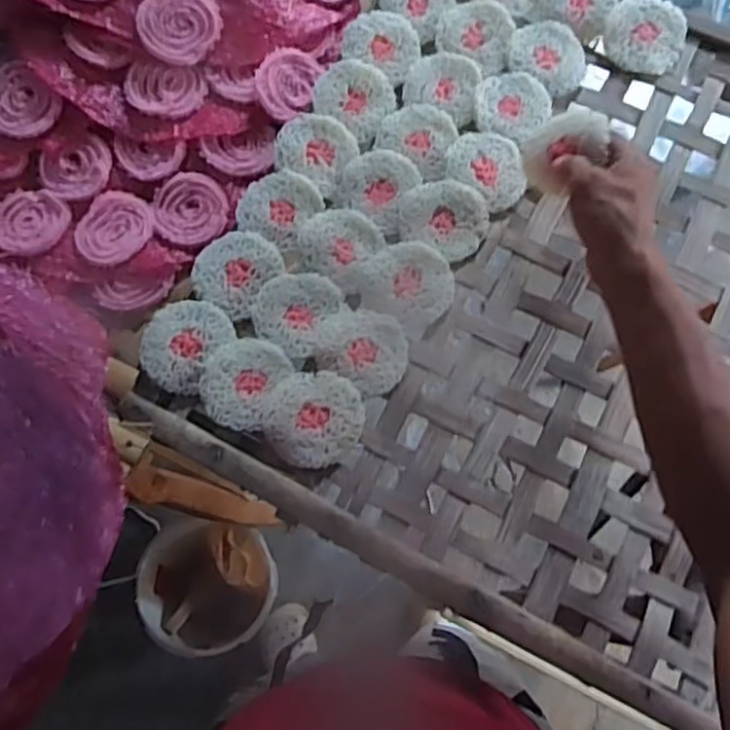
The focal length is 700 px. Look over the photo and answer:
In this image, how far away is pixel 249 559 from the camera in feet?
3.847

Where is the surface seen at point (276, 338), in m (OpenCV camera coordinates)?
(-0.074, -0.023, 0.585)

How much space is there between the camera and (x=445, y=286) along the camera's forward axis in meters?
0.602

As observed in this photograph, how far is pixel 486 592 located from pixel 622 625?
0.102 m

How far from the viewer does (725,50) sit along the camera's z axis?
664mm

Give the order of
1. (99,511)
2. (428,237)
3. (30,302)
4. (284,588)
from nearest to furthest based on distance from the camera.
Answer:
(99,511), (30,302), (428,237), (284,588)

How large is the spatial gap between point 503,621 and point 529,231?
13.03 inches

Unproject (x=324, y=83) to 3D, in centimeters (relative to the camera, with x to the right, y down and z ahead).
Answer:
(-3.7, -25.7, 63.2)

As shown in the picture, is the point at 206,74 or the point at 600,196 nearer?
the point at 600,196

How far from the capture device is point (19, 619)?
0.485m

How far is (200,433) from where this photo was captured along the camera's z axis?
0.562m

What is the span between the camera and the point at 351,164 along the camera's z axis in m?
0.630

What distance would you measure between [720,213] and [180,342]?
490 millimetres

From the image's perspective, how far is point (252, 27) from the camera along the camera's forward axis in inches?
26.03

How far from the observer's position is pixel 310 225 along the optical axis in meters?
0.611

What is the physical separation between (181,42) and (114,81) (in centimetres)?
7.3

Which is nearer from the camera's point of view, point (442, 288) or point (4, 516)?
point (4, 516)

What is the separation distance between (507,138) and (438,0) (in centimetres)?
16.1

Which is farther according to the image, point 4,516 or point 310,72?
point 310,72

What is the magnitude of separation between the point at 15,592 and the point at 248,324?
264 millimetres

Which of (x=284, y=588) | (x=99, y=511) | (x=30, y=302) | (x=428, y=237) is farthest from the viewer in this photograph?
(x=284, y=588)

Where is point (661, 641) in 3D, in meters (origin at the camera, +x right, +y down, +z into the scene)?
(0.220, 0.205, 0.523)

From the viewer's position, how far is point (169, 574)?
4.238ft
